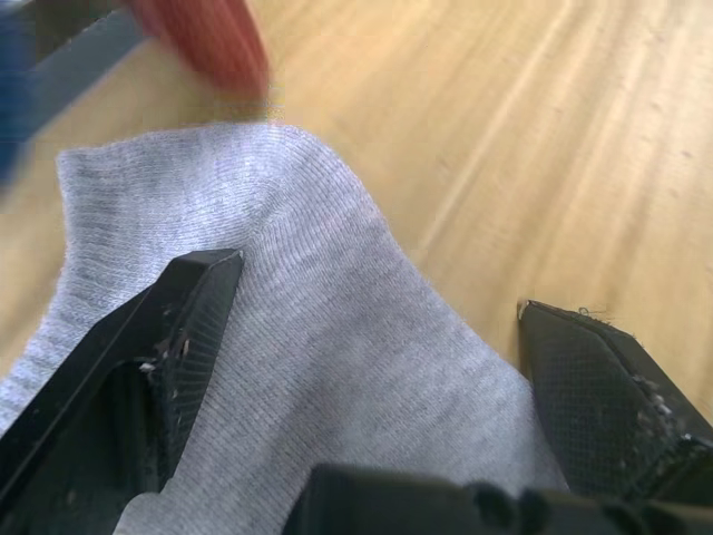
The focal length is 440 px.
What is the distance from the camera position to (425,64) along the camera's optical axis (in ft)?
0.439

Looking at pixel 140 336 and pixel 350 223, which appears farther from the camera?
pixel 350 223

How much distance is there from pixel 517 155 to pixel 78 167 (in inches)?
4.50

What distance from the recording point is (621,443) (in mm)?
67

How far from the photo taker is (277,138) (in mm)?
108

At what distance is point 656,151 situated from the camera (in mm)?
128

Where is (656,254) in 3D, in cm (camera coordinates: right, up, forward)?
(8.1, 0.2, 11.5)

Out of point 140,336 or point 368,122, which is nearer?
point 140,336

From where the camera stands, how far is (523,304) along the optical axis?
0.108 meters

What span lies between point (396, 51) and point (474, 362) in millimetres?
96

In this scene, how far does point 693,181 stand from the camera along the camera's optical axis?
0.125 metres

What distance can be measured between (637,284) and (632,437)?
60 millimetres

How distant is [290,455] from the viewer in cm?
8.3

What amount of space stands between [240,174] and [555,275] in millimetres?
82

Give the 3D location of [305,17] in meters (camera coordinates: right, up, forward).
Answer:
(-0.015, 0.077, 0.136)

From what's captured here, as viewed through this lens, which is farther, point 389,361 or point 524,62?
point 524,62

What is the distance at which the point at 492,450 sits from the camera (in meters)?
0.087
